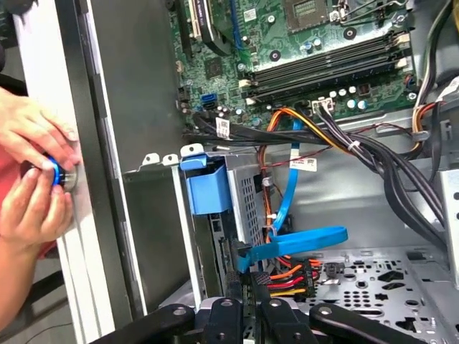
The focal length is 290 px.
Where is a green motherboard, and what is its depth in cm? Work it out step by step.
Pixel: (300, 51)
Edge pixels: (176, 64), (412, 64)
Size in pixels = 412 - 176 = 236 px
True size ~ 24.6 cm
Depth = focal length * true size / size in pixels = 290 * 24.6 / 236 = 30.2 cm
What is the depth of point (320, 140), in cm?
24.7
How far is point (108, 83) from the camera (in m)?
0.208
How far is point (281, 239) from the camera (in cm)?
16.3
